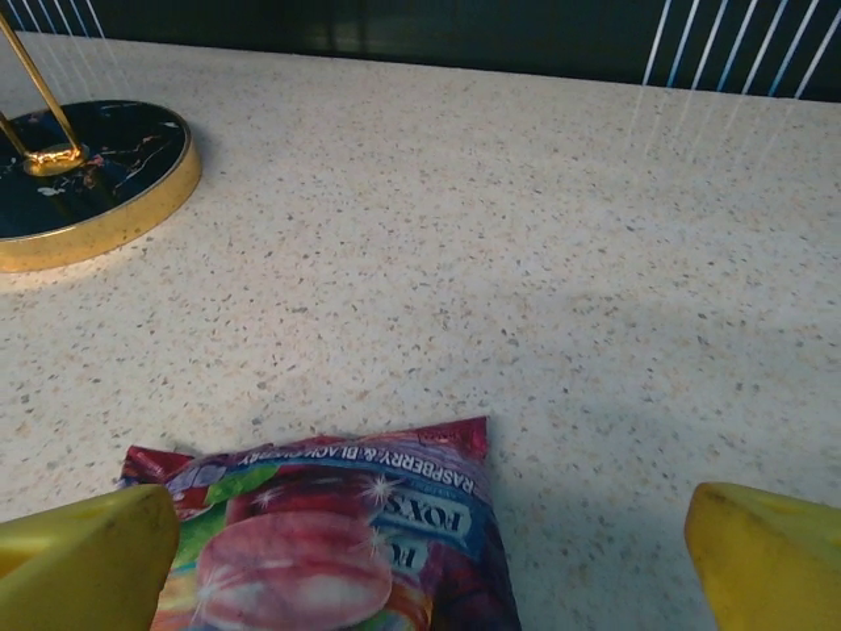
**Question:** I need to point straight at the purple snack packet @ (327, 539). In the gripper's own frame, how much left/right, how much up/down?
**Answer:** Left: 2.8 centimeters, down: 4.5 centimeters.

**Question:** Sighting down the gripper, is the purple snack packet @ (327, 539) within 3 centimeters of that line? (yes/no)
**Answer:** No.

